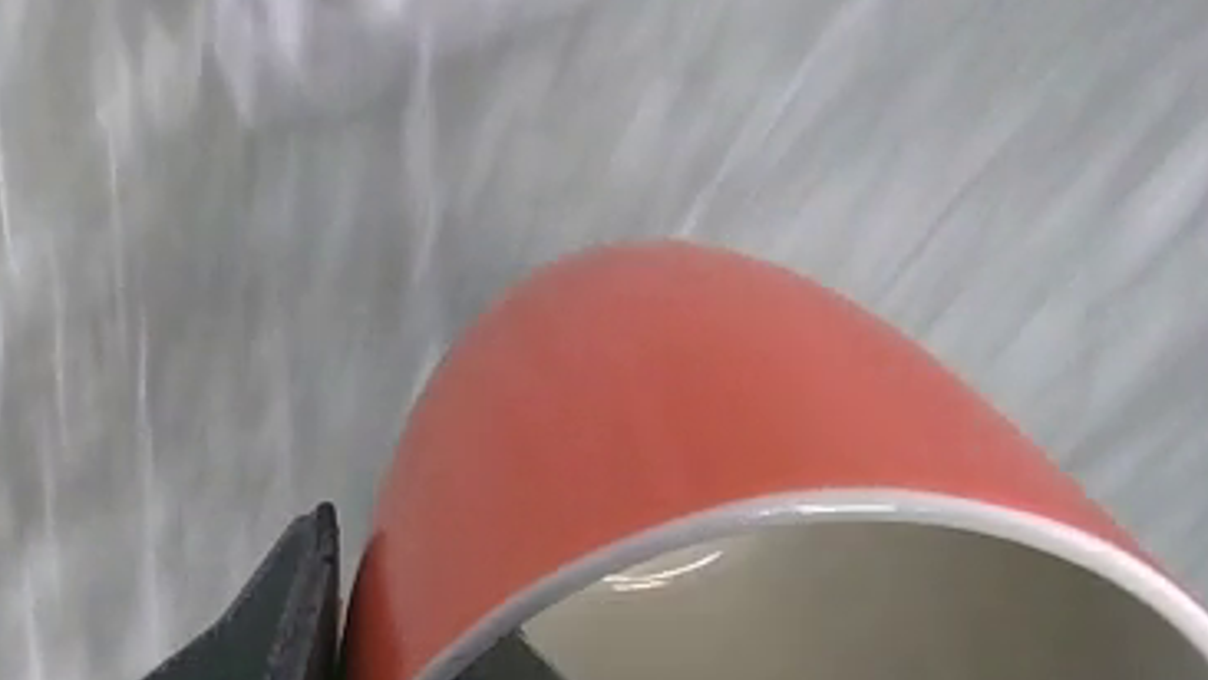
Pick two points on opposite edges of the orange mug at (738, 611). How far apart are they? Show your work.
True size ≈ 6.2 cm
Opposite edges: (345, 650), (1160, 570)
Size in the image = √((1160 − 345)² + (650 − 570)²) = 819 px
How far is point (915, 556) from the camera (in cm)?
15.7
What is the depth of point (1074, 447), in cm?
45.5
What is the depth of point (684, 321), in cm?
13.1
